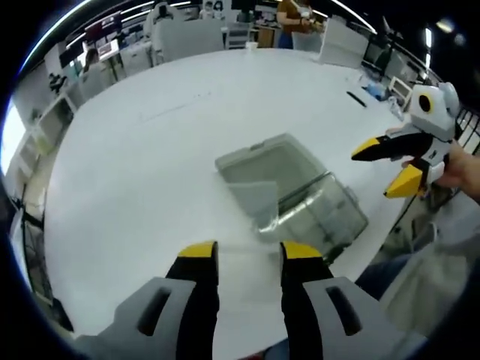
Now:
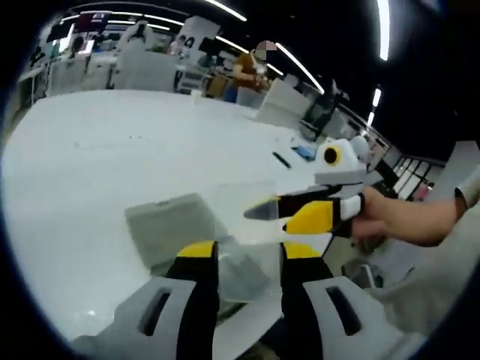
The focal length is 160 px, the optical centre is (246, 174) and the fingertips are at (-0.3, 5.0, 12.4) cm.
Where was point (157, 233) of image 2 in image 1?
[254, 179]
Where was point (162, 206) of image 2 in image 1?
[255, 150]
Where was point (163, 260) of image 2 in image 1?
[264, 206]
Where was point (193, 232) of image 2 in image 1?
[293, 173]
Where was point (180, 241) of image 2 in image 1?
[280, 183]
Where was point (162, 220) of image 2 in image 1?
[258, 165]
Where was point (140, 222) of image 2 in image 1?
[235, 170]
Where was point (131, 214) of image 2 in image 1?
[223, 164]
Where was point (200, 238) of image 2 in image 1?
[300, 178]
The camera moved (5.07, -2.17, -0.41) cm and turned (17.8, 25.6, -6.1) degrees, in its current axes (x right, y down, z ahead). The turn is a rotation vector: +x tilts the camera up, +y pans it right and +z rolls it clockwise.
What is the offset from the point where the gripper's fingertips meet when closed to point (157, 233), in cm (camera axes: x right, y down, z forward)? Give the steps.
In image 1: (254, 179)
Lens distortion: too large to triangulate
Depth ≈ 23.2 cm
Right of the camera ≈ -15.6 cm
Down from the camera ≈ 10.3 cm
Offset = (right, down, depth) - fingertips = (-15.6, 10.3, 23.2) - (-0.3, 5.0, 12.4) = (-15.3, 5.3, 10.8) cm
Between the fingers? no
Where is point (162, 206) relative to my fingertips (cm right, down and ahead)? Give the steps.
In image 1: (255, 150)
Lens distortion: too large to triangulate
Depth ≈ 27.5 cm
Right of the camera ≈ -16.4 cm
Down from the camera ≈ 6.3 cm
Offset = (right, down, depth) - fingertips = (-16.4, 6.3, 27.5) - (-0.3, 5.0, 12.4) = (-16.1, 1.3, 15.1) cm
Between the fingers? no
